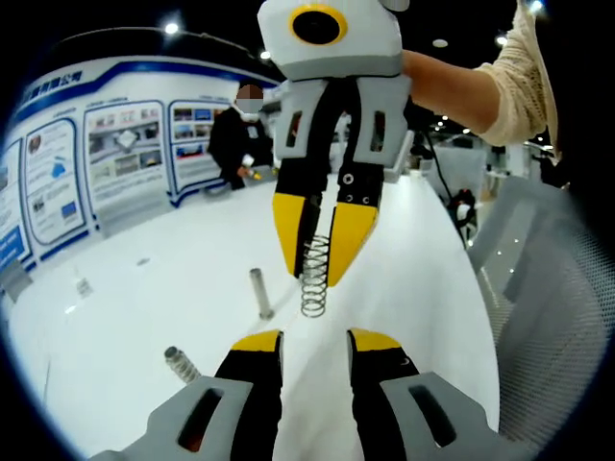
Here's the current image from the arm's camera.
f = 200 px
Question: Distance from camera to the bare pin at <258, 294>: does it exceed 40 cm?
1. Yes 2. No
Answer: 2

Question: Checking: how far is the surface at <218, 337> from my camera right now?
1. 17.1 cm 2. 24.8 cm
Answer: 1

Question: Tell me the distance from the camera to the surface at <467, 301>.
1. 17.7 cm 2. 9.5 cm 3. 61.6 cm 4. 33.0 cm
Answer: 1

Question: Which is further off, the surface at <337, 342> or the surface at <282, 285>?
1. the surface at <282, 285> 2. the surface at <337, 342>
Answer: 1

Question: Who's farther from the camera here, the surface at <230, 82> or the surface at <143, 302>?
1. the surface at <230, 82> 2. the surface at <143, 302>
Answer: 1

